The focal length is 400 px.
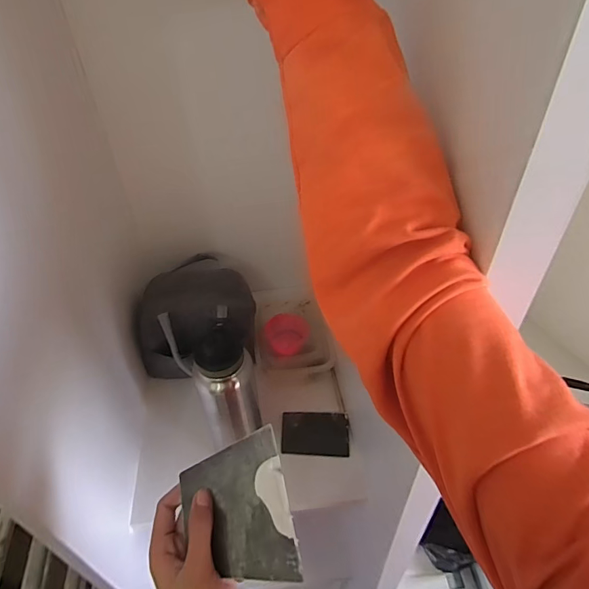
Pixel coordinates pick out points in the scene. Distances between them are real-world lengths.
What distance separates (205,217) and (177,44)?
13.25 inches

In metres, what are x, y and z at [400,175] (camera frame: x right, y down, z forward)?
(0.058, -0.067, 0.224)

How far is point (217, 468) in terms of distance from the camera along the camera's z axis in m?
0.373

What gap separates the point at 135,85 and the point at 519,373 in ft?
2.343

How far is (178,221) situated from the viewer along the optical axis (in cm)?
82.0

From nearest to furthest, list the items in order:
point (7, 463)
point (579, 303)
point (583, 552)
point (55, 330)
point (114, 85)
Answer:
point (583, 552), point (7, 463), point (55, 330), point (114, 85), point (579, 303)

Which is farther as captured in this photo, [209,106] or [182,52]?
[209,106]

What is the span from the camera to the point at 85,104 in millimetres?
605

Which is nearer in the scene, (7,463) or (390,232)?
(390,232)

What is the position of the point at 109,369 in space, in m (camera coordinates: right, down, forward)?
(-0.276, 0.107, 0.588)

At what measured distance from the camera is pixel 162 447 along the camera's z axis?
0.722 meters

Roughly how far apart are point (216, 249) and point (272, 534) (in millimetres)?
639

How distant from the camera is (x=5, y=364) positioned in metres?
0.349

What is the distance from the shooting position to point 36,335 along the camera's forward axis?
1.297 feet

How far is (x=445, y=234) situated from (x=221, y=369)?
0.373 metres

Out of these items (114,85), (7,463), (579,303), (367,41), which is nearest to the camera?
(367,41)

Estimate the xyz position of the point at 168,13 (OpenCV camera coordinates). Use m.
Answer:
(-0.211, -0.472, 0.610)

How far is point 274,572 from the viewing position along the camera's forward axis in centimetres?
33.0

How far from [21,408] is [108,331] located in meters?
0.227

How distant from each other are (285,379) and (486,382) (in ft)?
1.880

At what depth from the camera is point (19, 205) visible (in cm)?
38.2

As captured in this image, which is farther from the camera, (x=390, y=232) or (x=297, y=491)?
(x=297, y=491)

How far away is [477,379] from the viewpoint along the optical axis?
0.669 feet
